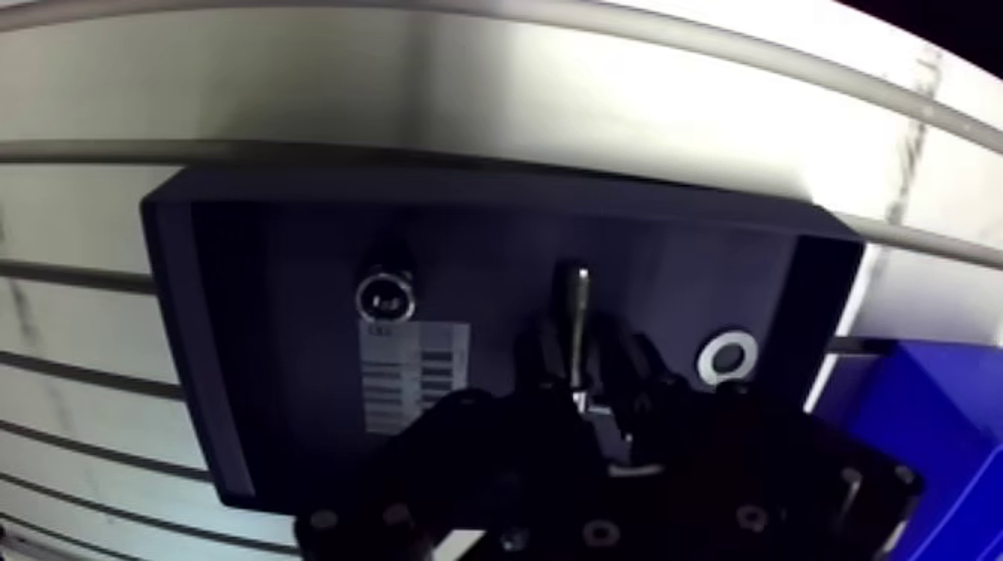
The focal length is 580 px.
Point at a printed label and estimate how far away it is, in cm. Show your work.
Position in the image: (414, 373)
Endpoints: (361, 376), (467, 376)
Span in the image = 467 - 361 = 106 px
Real span ≈ 3.6 cm
Distance = focal length × real span / span in the image = 580 × 3.6 / 106 = 19.7 cm
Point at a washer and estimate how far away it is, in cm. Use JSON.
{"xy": [726, 358], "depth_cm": 19.0}
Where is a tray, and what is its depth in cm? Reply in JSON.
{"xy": [181, 336], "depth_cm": 15.6}
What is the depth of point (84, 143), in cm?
16.1
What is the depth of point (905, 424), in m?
0.182
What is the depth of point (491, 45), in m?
0.147
